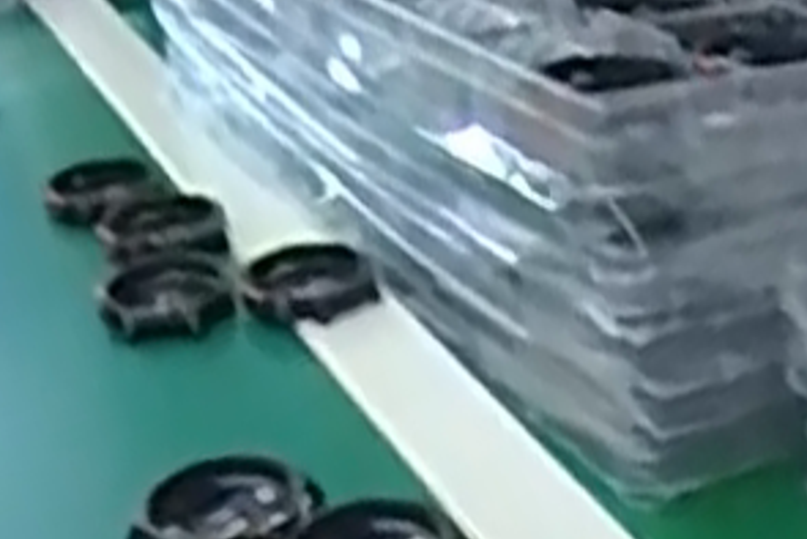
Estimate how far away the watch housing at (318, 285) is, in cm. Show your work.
Endpoints: (240, 291), (375, 277)
Physical size: about 5.3 cm
Apparent size = sqrt((375 - 240)^2 + (291 - 277)^2) = 136 px
Focal length: about 1800 px
Distance from the camera = focal length * physical size / apparent size = 1800 * 5.3 / 136 = 70.1 cm
